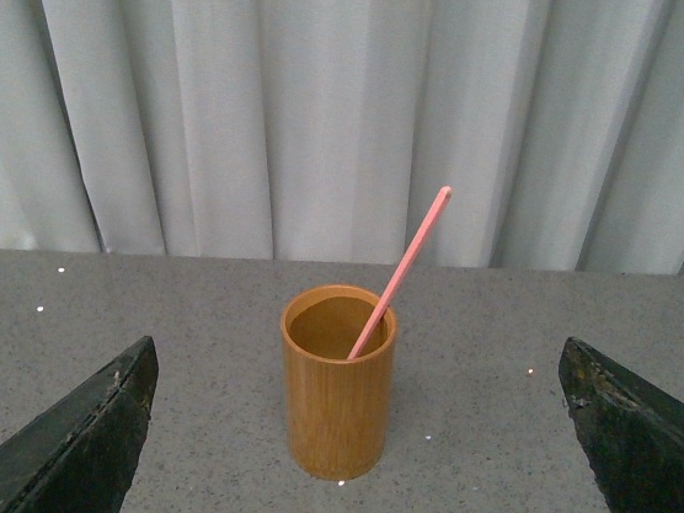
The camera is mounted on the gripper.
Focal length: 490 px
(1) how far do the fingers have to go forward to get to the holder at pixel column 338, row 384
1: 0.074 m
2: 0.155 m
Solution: 2
